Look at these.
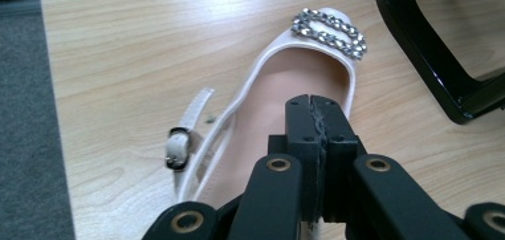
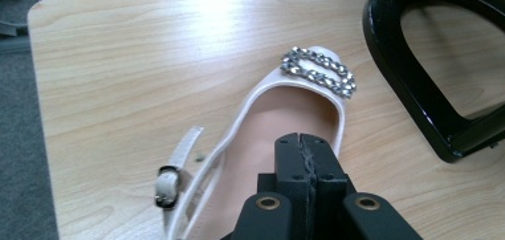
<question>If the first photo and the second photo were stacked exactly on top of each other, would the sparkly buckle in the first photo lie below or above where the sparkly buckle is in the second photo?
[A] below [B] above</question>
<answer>B</answer>
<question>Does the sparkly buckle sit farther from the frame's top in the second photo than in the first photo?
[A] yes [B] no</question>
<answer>A</answer>
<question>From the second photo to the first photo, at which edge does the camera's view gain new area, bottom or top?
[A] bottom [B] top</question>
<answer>A</answer>
